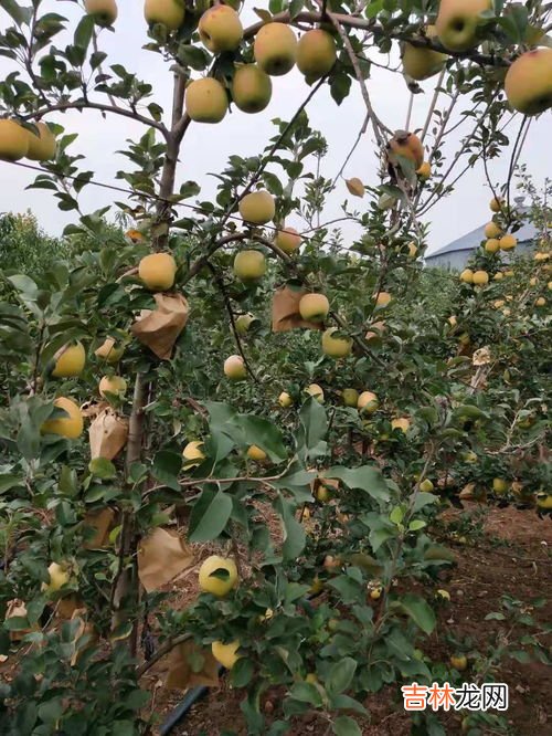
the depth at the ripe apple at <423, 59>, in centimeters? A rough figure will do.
Somewhere near 123 centimeters.
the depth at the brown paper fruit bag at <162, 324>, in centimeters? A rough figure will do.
Somewhere near 135 centimeters.
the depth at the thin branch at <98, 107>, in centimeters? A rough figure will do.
Somewhere near 140 centimeters.
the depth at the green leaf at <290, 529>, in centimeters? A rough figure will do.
Somewhere near 109 centimeters.
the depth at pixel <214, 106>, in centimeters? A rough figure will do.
Somewhere near 128 centimeters.
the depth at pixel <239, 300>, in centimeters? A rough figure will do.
Somewhere near 176 centimeters.
